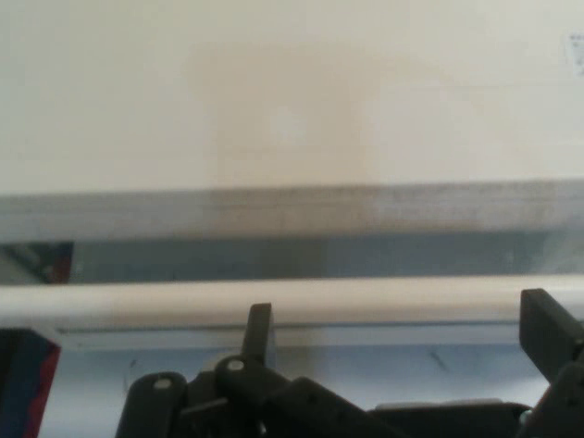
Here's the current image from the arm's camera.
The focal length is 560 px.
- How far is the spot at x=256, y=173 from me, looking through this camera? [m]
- 0.28 m or so.
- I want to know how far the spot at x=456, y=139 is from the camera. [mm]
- The depth is 280 mm.
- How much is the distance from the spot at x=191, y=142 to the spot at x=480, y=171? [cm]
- I'd say 15 cm.
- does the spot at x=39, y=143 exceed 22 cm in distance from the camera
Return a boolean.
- True
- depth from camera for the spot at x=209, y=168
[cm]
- 28 cm from the camera.
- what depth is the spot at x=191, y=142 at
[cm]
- It's roughly 29 cm from the lens.
